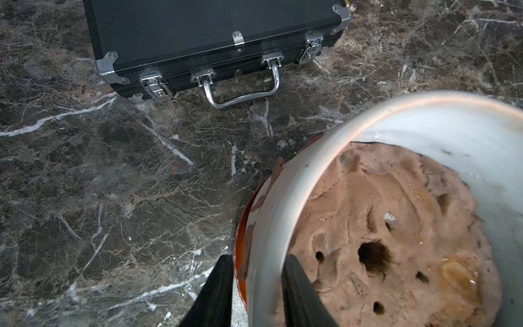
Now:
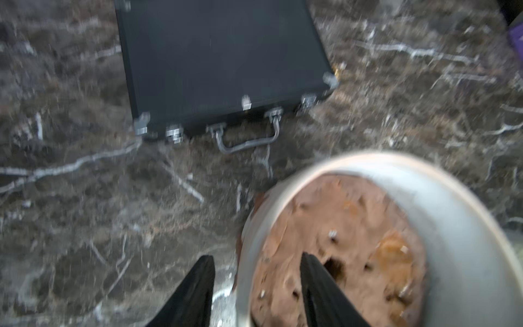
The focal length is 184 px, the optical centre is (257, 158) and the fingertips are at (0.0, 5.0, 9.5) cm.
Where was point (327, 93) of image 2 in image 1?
[336, 32]
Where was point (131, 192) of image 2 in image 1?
[105, 156]
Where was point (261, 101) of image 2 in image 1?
[257, 39]
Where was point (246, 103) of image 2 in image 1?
[238, 42]
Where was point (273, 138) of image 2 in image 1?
[273, 90]
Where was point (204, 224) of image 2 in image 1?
[194, 190]
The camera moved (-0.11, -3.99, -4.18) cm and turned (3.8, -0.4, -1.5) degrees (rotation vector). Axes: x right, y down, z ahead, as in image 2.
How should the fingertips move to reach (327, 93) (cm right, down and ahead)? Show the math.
Same point in image 1: (336, 32)
Lens distortion: small
With the camera's turn undone = (336, 32) rotated by (-3.8, 0.4, 1.5) degrees = (337, 51)
Parallax in y = 51 - 93 = -42 px
Pixels from centre = 51 - 158 = -107 px
Depth = (focal length · move down - pixels from centre · move ahead) / parallax = (184 · (-3.99) - (-107) · (-4.18)) / (-42) = (-734.16 - 447.26) / (-42) = -1181.42 / (-42) = 28.1 cm
Right of the camera ≈ 10.8 cm
Down from the camera ≈ -9.4 cm
From the fingertips = (right, down, depth) - fingertips = (10.8, -9.4, 28.1) - (0.0, 5.0, 9.5) = (10.8, -14.4, 18.6) cm
Between the fingers? no
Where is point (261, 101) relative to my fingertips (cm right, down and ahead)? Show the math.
Same point in image 1: (257, 39)
Lens distortion: small
With the camera's turn undone = (257, 39) rotated by (-3.8, 0.4, 1.5) degrees = (261, 56)
Parallax in y = 56 - 101 = -45 px
Pixels from centre = 56 - 158 = -102 px
Depth = (focal length · move down - pixels from centre · move ahead) / parallax = (184 · (-3.99) - (-102) · (-4.18)) / (-45) = (-734.16 - 426.36) / (-45) = -1160.52 / (-45) = 25.8 cm
Right of the camera ≈ 0.7 cm
Down from the camera ≈ -7.6 cm
From the fingertips = (right, down, depth) - fingertips = (0.7, -7.6, 25.8) - (0.0, 5.0, 9.5) = (0.7, -12.6, 16.3) cm
Between the fingers? no
